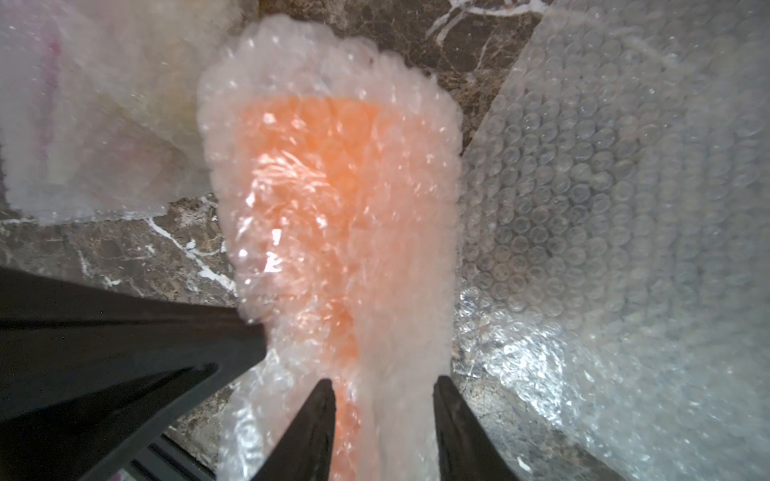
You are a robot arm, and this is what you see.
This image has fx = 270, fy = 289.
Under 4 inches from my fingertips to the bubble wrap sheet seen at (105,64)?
No
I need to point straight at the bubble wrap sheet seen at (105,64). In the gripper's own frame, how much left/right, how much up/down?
Left: 5.2 inches and up: 3.9 inches
